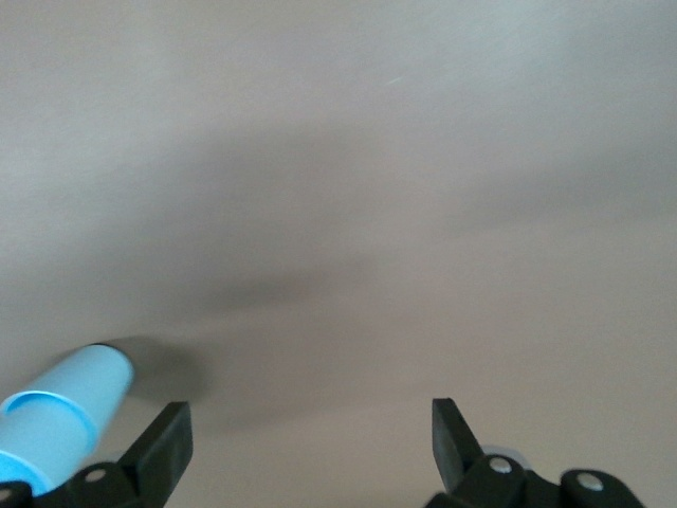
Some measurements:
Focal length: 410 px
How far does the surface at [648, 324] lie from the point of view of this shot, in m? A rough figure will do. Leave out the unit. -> 0.37
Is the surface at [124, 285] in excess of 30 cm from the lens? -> Yes.
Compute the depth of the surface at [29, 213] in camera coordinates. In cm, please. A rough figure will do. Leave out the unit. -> 35
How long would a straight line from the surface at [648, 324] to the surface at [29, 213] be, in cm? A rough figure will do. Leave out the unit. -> 57
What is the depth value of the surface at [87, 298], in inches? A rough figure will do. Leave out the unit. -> 15
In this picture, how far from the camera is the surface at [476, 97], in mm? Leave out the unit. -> 309
